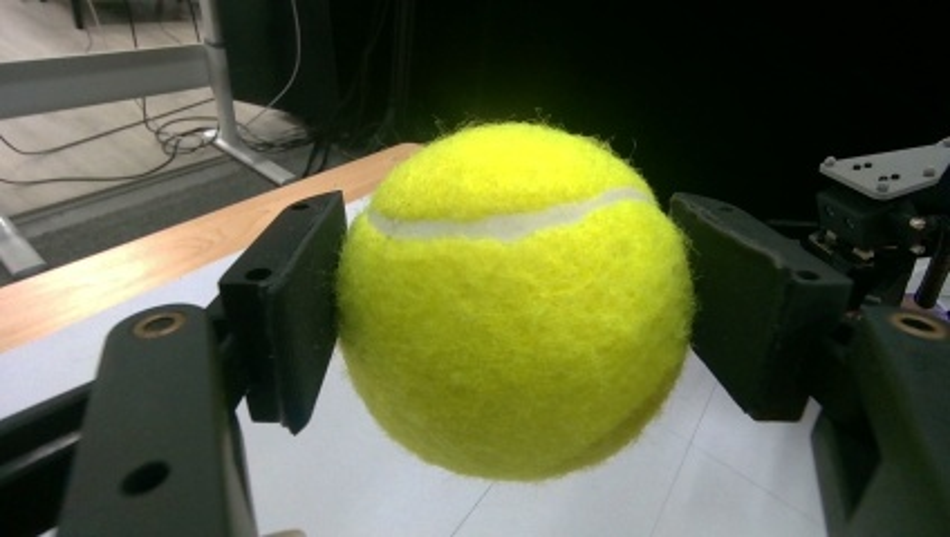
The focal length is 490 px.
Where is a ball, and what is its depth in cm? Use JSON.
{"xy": [516, 303], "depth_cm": 5.7}
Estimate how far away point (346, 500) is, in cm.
27.8
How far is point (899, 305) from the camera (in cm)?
31.3
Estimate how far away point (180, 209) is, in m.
1.589
